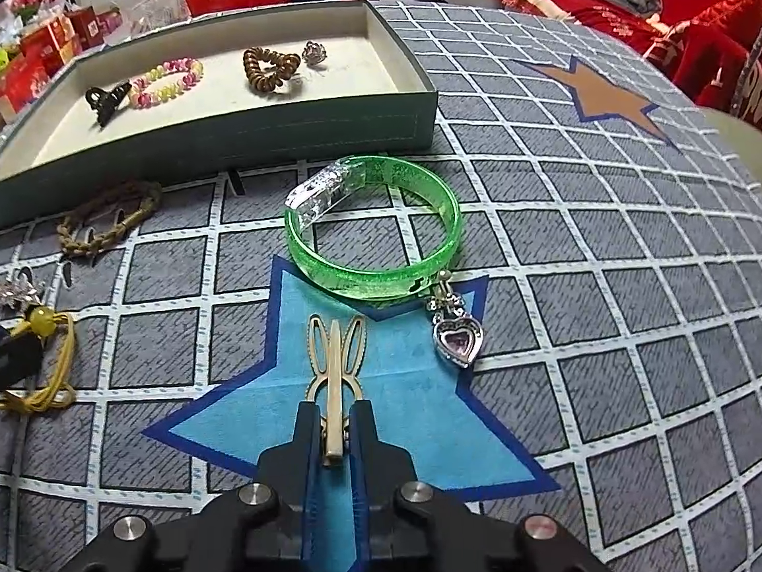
The true width of the silver heart pendant at x=457, y=337 is 1.8 centimeters.
Depth-wise, of the orange star at x=599, y=98 and the silver heart pendant at x=457, y=337, the nearer is the silver heart pendant.
